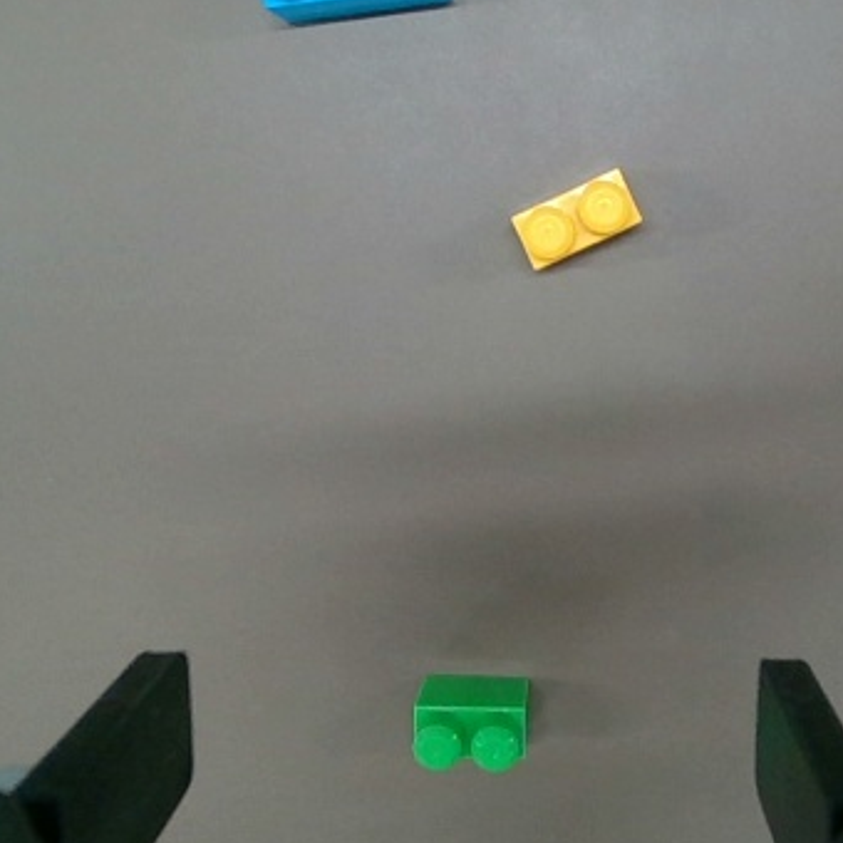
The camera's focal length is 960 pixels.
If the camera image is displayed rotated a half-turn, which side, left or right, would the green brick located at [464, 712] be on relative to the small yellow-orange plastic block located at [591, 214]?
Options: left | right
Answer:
right
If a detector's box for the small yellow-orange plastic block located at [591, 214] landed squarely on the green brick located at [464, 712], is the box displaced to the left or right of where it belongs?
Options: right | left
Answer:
left
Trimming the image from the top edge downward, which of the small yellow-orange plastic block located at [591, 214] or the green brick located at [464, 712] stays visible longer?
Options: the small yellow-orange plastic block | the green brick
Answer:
the green brick
